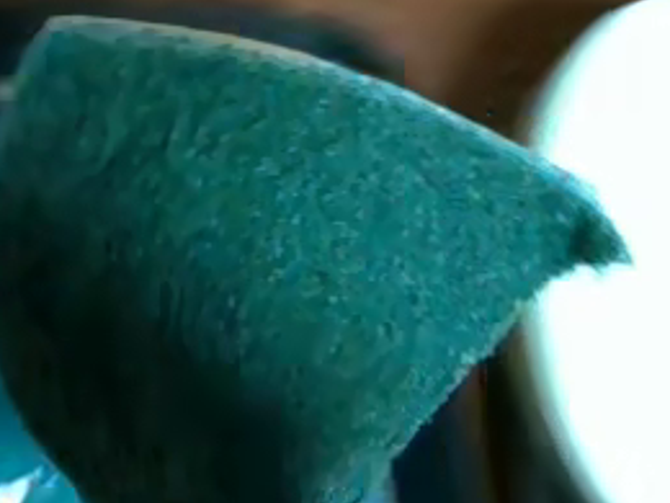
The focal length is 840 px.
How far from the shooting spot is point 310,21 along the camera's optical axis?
27.9cm

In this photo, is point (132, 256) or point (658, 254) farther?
point (658, 254)

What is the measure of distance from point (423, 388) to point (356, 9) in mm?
216

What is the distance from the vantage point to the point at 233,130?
9.8 cm

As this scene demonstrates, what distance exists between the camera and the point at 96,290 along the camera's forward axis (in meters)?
0.095

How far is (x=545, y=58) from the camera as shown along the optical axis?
33.1 centimetres

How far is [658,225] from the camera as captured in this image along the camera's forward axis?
1.012 ft

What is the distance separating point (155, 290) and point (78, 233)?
12mm

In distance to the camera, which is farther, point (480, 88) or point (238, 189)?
point (480, 88)

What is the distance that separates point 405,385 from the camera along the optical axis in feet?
0.318

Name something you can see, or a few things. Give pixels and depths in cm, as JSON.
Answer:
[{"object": "sponge", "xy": [240, 277], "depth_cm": 9.4}]

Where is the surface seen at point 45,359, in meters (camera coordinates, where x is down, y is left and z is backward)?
(0.013, 0.035, -0.098)

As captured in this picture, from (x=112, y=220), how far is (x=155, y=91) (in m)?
0.016

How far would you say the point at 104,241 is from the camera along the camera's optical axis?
3.71 inches

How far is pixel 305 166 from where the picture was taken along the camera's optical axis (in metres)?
0.099

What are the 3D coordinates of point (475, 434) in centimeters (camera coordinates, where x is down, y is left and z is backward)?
(5.7, -4.3, -26.5)

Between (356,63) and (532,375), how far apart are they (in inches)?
4.56
